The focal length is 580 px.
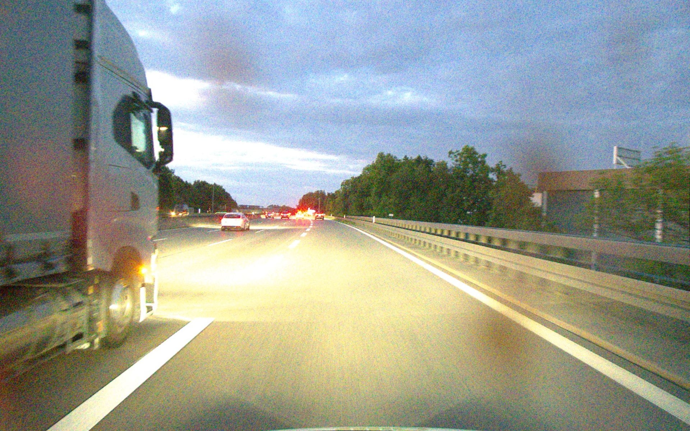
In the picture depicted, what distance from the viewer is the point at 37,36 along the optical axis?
15.3 ft

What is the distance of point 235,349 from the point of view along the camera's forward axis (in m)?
6.52

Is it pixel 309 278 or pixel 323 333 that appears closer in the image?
pixel 323 333

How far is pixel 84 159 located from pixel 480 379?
4.19 m

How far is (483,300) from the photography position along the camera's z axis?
1042 centimetres

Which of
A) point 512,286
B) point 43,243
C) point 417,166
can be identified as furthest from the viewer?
point 417,166

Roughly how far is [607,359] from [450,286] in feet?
21.0

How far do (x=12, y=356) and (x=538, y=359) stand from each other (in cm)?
488

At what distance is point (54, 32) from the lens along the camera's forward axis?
4.93 meters

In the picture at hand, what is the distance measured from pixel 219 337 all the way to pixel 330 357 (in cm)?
168

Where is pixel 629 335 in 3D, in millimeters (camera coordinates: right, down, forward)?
(3365, 1418, 7005)

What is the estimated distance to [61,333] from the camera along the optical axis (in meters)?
5.04

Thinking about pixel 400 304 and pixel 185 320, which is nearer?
pixel 185 320

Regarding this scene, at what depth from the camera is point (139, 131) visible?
19.9 feet

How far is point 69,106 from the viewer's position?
202 inches

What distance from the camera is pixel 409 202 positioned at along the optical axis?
75176mm

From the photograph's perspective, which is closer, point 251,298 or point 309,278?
point 251,298

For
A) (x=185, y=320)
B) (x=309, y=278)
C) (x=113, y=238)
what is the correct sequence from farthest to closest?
(x=309, y=278), (x=185, y=320), (x=113, y=238)

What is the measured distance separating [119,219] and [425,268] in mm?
11486

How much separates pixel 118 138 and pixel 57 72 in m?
1.17

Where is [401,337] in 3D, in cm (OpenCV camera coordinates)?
(64, 150, 729)

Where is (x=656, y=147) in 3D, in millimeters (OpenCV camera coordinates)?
(18907, -3780, 35835)

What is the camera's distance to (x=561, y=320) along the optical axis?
27.1ft
